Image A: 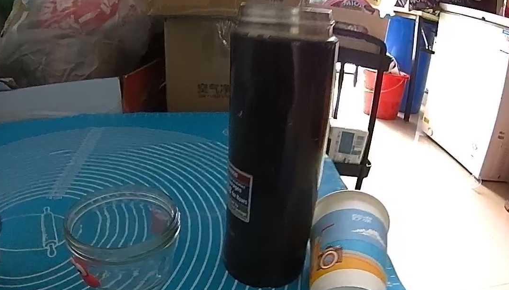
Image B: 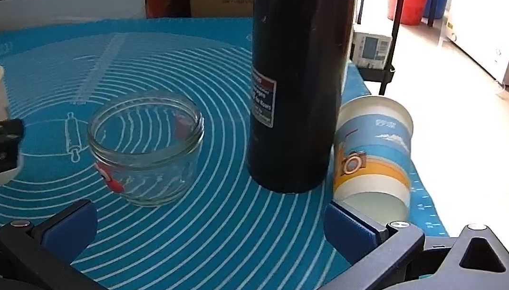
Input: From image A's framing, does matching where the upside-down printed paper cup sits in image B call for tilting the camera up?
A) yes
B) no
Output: B
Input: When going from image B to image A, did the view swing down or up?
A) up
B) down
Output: A
